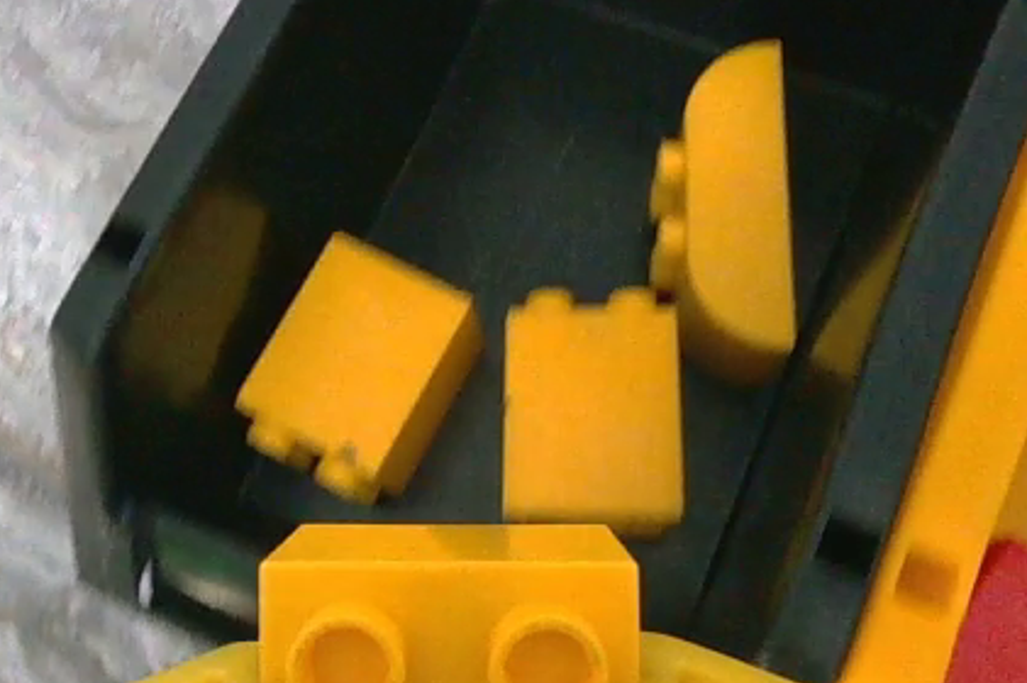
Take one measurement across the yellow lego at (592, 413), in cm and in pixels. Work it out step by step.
Physical size ≈ 3.1 cm
Edge pixels: (506, 413), (679, 413)
Size in pixels = 679 − 506 = 173 px
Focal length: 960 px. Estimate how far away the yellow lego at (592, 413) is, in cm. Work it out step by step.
Depth = focal length × physical size ÷ size in pixels = 960 × 3.1 ÷ 173 = 17.2 cm
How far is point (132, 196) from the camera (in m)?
0.15
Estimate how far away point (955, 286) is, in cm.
12.8
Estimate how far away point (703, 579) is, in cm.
19.3
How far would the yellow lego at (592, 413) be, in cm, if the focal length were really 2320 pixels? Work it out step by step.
Depth = focal length × physical size ÷ size in pixels = 2320 × 3.1 ÷ 173 = 41.6 cm
